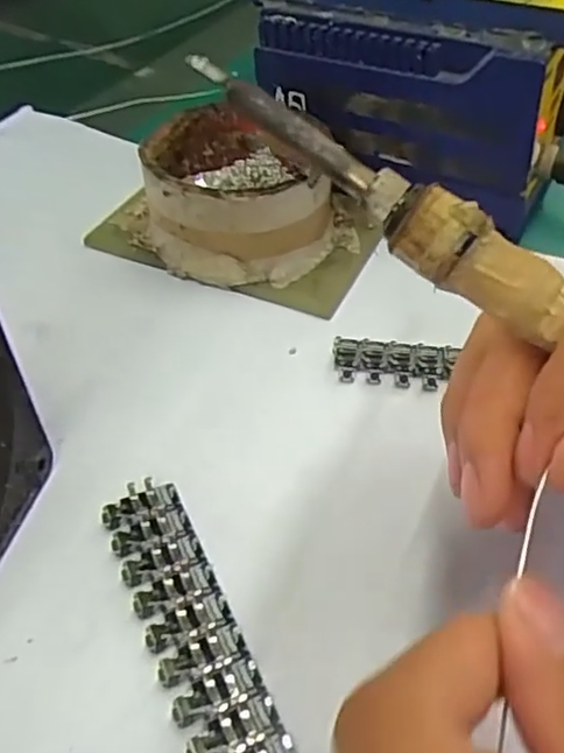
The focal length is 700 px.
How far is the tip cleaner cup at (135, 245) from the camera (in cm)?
32.1
